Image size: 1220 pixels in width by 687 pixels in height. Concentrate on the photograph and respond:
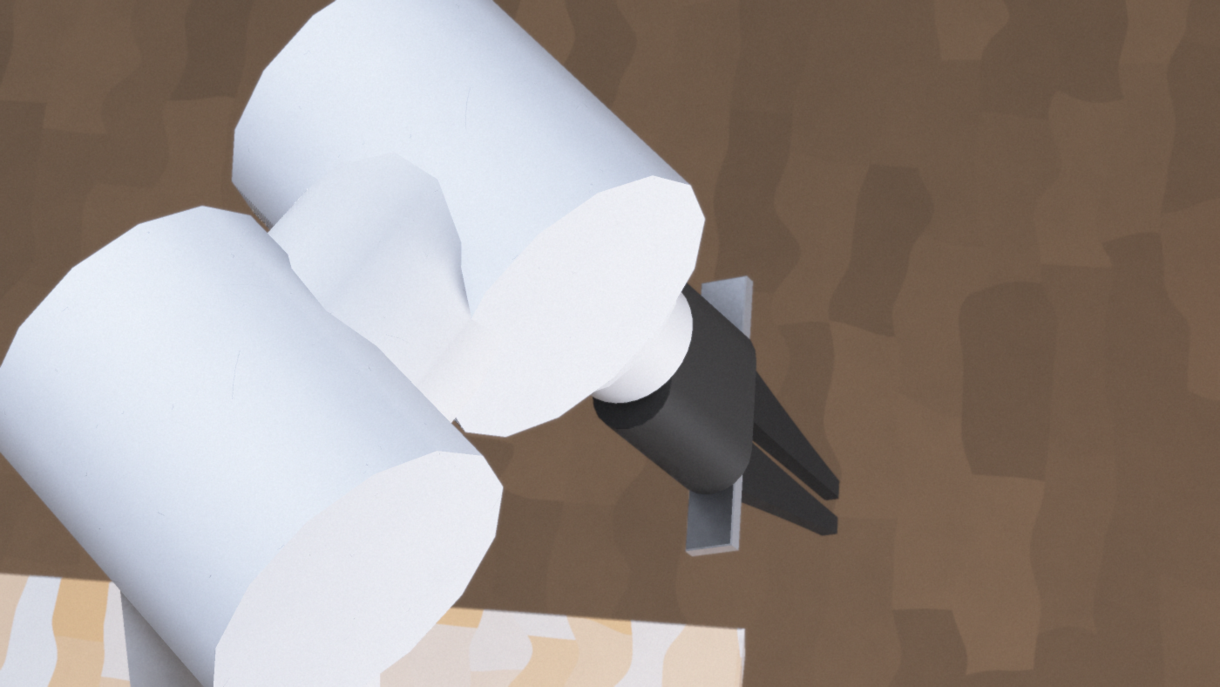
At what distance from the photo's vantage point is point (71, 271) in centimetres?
93.3

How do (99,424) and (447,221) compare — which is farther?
(447,221)

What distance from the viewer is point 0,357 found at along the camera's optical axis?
2.62 m

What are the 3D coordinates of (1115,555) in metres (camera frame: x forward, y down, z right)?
(2.486, 0.156, 0.371)

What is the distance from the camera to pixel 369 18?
101.8cm

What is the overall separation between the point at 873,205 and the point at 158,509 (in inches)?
70.99

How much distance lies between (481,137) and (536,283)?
46mm

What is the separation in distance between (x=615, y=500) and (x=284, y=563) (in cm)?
164.1

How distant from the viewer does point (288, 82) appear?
1017 millimetres

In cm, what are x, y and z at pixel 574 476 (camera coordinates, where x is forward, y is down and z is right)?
(254.3, 10.0, -2.6)

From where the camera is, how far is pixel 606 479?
8.334ft

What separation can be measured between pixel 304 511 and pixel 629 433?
0.25 meters

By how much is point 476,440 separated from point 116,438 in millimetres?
1651

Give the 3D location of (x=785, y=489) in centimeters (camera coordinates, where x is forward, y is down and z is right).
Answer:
(120.9, 5.2, 6.3)

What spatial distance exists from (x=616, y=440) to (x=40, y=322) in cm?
163.6

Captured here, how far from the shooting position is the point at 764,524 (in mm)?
2513

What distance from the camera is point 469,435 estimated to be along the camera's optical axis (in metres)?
2.57

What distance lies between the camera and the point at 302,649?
3.048 feet

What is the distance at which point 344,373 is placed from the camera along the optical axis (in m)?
0.92
